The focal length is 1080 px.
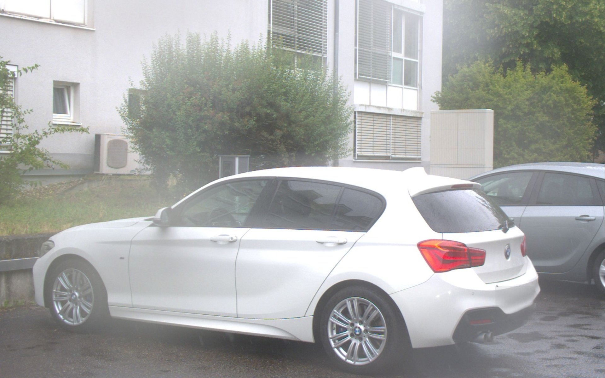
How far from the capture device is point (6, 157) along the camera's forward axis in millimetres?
15009

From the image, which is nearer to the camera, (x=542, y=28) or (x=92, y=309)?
(x=92, y=309)

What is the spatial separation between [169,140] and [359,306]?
827cm

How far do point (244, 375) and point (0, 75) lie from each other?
8342 mm

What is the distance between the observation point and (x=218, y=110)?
15.3 m

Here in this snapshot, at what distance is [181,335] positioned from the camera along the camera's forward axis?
894 centimetres

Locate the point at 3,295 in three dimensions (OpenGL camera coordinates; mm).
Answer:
(-2764, -1022, -10058)

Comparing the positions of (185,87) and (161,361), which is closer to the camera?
(161,361)

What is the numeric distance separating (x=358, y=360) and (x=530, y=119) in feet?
65.3

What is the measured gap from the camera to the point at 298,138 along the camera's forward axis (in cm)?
1592

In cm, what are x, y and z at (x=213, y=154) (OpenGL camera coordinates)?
(-125, 43, -1546)

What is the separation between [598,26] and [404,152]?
12947mm

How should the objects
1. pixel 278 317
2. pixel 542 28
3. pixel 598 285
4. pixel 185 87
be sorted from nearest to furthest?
pixel 278 317
pixel 598 285
pixel 185 87
pixel 542 28

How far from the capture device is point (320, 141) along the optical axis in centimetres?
1618

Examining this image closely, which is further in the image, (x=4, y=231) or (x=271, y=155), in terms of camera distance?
(x=271, y=155)

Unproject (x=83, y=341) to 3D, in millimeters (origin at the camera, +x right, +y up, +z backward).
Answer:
(-1760, -1261, -8739)

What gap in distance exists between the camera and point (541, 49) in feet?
136

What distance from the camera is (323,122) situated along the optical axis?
632 inches

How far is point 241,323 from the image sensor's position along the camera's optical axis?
26.5 feet

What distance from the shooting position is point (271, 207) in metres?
7.86

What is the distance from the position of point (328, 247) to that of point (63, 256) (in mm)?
2510

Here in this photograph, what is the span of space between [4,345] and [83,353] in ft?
2.18

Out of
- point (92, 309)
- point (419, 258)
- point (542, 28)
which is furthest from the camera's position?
point (542, 28)
